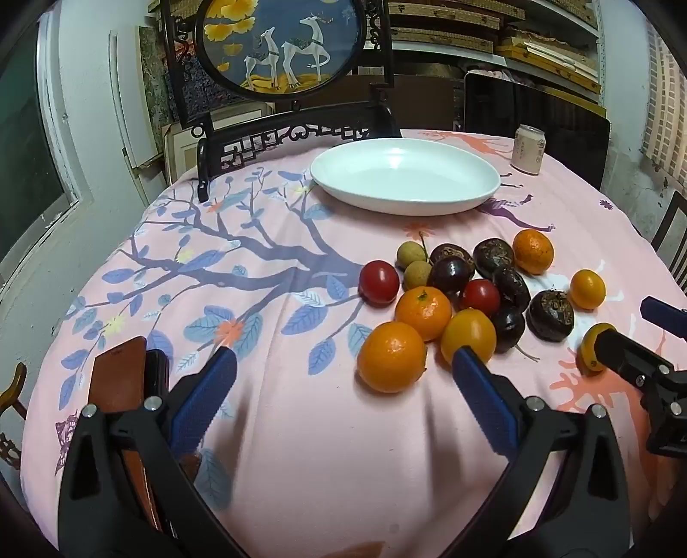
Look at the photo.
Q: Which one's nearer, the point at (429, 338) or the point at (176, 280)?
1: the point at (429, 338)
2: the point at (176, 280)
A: 1
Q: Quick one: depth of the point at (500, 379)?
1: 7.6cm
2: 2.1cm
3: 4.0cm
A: 1
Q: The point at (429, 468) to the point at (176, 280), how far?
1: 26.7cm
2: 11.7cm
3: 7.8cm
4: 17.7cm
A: 1
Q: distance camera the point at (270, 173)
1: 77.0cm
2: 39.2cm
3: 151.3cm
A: 2
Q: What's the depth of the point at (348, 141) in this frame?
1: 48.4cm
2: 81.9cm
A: 1
